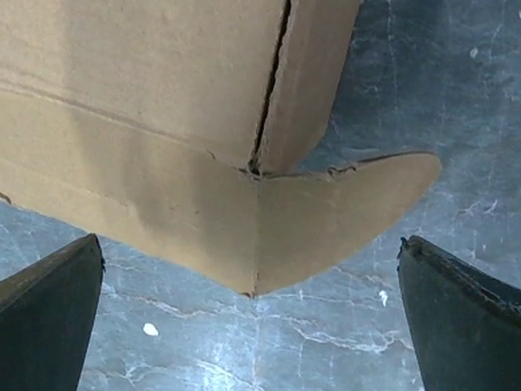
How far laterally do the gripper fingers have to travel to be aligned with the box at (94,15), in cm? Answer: 4 cm left, approximately.
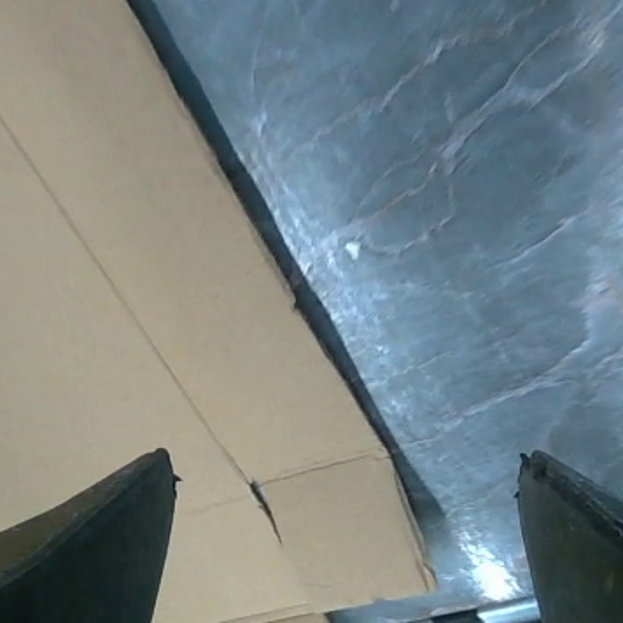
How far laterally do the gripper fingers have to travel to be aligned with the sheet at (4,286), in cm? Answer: 12 cm left, approximately.
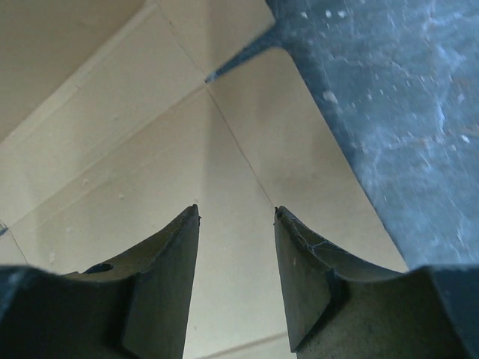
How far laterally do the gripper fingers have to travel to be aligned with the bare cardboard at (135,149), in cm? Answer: 8 cm left, approximately.
